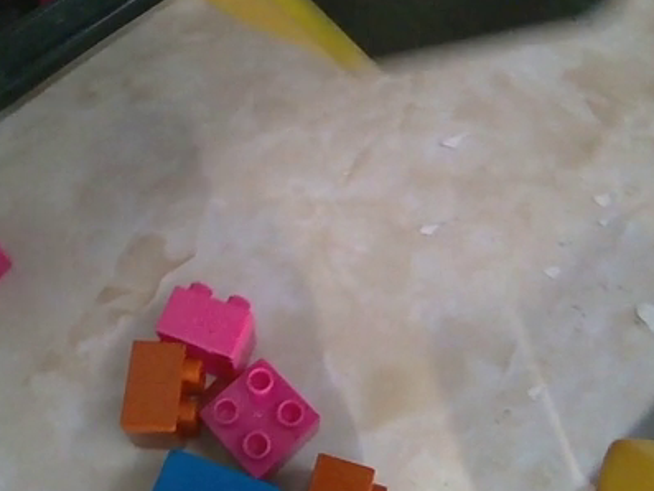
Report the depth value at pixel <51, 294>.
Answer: 27.0 cm
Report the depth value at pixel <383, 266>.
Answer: 28.4 cm
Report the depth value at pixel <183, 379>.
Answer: 22.9 cm
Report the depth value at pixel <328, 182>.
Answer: 30.5 cm
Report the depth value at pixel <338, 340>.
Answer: 26.6 cm
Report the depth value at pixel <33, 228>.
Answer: 28.6 cm
